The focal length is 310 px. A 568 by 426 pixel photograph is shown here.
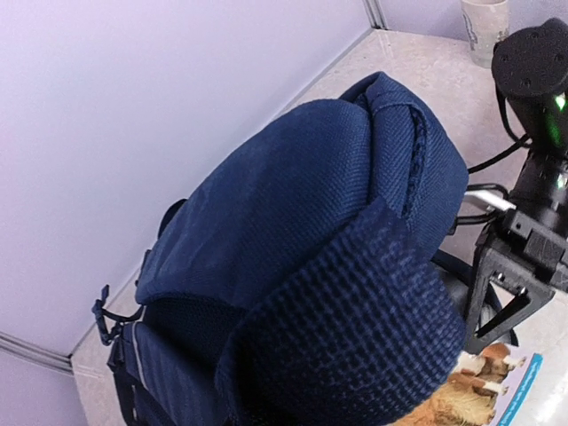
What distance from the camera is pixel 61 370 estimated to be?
0.552m

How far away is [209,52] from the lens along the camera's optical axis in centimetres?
52.4

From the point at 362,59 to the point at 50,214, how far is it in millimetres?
720

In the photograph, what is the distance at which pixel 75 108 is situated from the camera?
41.8 centimetres

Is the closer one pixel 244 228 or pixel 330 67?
pixel 244 228

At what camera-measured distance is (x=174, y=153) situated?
1.872ft

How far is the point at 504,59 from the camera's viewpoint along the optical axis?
5.65 inches

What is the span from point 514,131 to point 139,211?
0.674 meters

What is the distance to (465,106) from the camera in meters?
0.443

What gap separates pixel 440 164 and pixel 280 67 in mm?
633

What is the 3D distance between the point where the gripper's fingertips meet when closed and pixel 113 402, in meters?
0.555

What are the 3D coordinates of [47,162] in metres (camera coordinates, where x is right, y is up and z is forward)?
(-0.400, 0.085, 0.419)

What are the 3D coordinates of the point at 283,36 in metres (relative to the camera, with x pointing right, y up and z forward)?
(-0.003, 0.378, 0.600)

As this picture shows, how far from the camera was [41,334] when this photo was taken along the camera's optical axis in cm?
51.3

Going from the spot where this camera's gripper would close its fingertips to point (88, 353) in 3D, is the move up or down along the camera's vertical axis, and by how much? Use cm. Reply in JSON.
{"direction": "down", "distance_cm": 25.3}

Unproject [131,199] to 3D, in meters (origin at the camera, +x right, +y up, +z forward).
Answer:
(-0.293, 0.027, 0.552)

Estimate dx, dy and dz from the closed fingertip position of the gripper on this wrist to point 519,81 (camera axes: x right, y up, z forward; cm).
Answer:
(13.6, 12.8, 4.2)

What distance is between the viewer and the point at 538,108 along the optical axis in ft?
0.449

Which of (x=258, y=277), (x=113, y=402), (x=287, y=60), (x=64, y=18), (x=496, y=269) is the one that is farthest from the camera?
(x=287, y=60)

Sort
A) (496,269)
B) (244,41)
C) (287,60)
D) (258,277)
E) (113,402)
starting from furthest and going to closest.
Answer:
(287,60) > (244,41) > (113,402) > (496,269) > (258,277)

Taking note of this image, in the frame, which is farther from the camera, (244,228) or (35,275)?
(35,275)

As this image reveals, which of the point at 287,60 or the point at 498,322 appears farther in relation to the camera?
the point at 287,60

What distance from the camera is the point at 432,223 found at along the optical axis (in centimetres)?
7.6

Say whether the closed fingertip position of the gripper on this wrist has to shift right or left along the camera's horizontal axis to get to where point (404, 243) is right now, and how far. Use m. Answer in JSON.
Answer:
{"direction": "right", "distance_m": 0.023}

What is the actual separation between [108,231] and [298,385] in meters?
0.599

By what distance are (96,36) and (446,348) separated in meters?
0.566

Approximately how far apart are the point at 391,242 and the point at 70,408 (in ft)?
2.537
